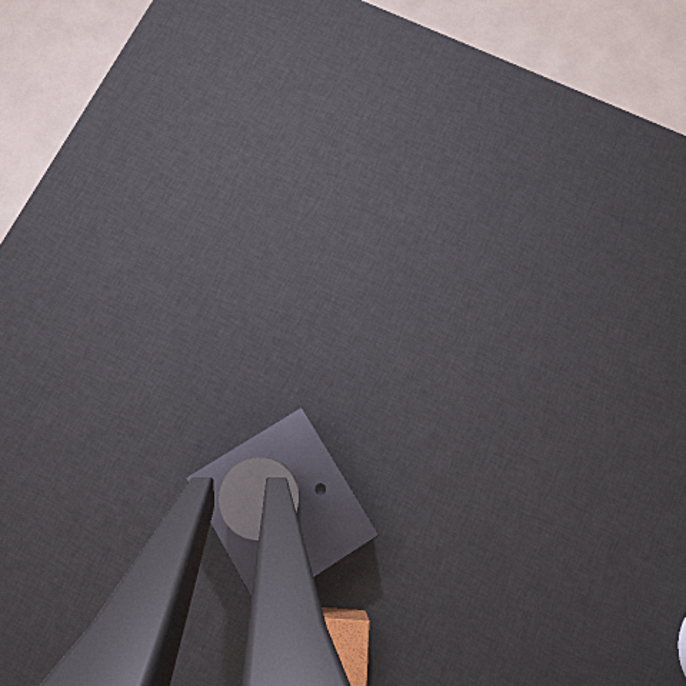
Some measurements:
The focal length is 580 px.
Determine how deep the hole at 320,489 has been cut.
0.7 centimeters
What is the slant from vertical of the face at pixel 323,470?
90 degrees
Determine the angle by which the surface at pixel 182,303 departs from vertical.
90 degrees
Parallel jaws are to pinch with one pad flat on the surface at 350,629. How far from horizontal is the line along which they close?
90 degrees
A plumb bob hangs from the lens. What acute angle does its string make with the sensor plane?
78 degrees
